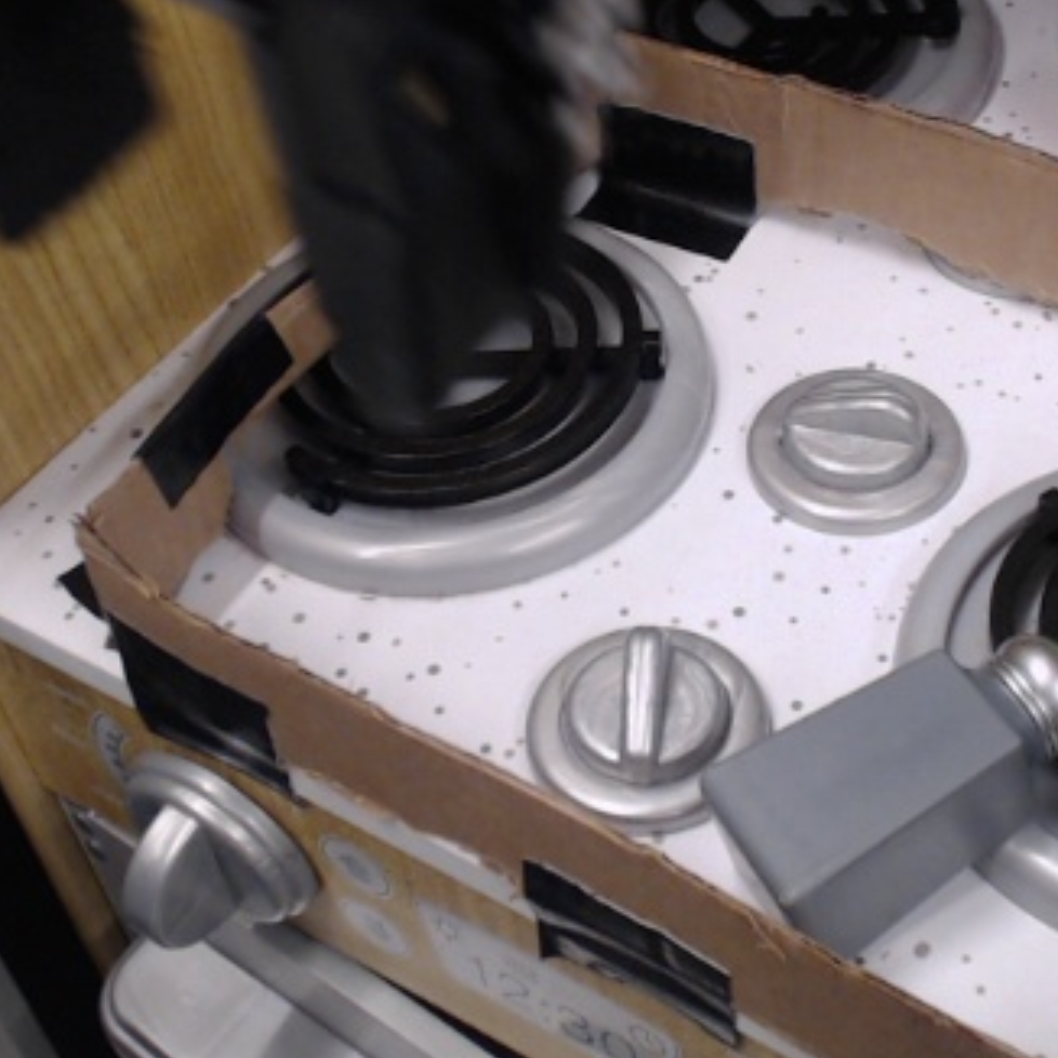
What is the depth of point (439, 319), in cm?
17.2
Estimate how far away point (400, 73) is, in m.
0.150
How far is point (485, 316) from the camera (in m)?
0.190
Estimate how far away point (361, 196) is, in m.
0.158
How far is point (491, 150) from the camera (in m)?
0.164
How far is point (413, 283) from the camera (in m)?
0.166
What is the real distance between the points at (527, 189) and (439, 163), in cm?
2.8
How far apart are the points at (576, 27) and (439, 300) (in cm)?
3.1
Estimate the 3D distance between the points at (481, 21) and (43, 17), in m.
0.076
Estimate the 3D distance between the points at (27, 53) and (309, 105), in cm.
6.6
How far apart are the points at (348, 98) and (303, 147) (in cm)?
1.0
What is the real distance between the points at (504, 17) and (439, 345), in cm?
3.5
